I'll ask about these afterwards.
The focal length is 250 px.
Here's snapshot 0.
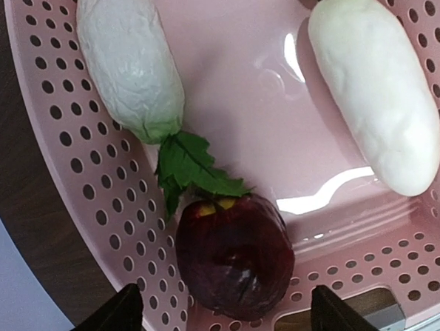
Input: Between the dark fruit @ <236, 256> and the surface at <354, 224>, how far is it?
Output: 105 mm
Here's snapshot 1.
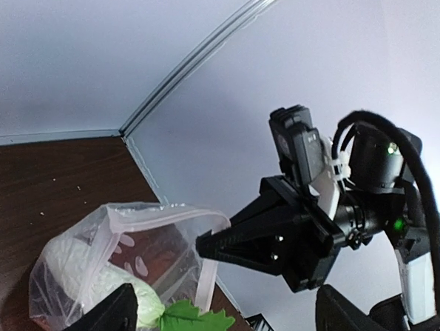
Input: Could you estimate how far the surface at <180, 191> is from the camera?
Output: 708 mm
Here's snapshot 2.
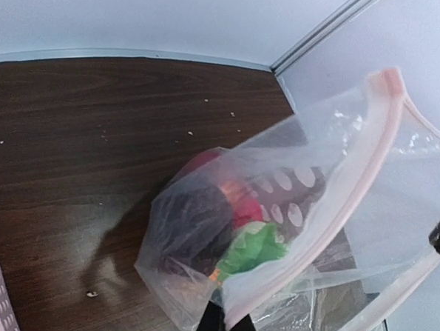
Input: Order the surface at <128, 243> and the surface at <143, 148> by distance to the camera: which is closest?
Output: The surface at <128, 243>
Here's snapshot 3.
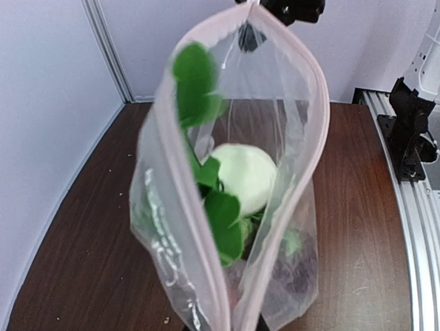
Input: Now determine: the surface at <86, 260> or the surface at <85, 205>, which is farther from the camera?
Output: The surface at <85, 205>
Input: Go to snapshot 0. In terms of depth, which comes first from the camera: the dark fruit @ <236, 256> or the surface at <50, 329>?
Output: The dark fruit @ <236, 256>
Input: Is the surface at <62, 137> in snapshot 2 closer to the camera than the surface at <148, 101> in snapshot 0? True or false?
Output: False
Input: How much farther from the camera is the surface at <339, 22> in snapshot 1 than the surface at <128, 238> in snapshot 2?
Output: 216 mm
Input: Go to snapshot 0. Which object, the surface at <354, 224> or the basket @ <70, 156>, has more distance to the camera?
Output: The surface at <354, 224>
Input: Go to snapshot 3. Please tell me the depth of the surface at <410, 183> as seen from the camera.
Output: 388 mm
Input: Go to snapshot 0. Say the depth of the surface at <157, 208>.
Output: 170 mm
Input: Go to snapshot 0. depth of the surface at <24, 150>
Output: 203 mm
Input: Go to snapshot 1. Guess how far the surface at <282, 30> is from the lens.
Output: 549 mm
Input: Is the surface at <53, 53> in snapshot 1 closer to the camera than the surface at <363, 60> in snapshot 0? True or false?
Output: False
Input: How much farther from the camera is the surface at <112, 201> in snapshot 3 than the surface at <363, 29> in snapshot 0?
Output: 385 mm
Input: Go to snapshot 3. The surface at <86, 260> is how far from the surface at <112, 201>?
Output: 134 mm
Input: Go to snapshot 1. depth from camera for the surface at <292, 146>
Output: 159 mm
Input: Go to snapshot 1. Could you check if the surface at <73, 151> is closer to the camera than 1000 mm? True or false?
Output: True
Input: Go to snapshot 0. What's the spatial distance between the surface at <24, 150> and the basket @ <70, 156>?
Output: 159 mm
